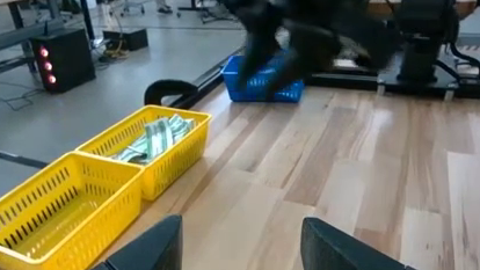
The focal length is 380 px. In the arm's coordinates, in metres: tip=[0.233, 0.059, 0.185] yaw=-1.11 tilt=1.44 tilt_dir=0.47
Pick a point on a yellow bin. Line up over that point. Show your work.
Yellow bin: at (45, 230)
Where the gripper would land: below the image
Gap right in the image ~ -0.207 m
Gap up in the image ~ 0.253 m
Image right, in the arm's axes = (cos(yaw), sin(yaw)) = (cos(-1.11), sin(-1.11)) = (0.445, -0.896)
Image up, in the arm's axes = (-sin(yaw), cos(yaw)) = (0.896, 0.445)
Move = gap right * image right + gap up * image up = -0.207 * (0.445, -0.896) + 0.253 * (0.896, 0.445) = (0.135, 0.298) m
Target = tip + move = (0.233, 0.059) + (0.135, 0.298) = (0.368, 0.357) m
Distance to move = sqrt(0.135**2 + 0.298**2) = 0.327 m
Lined up before moving (within 0.02 m)? 0.327 >= 0.02, so no
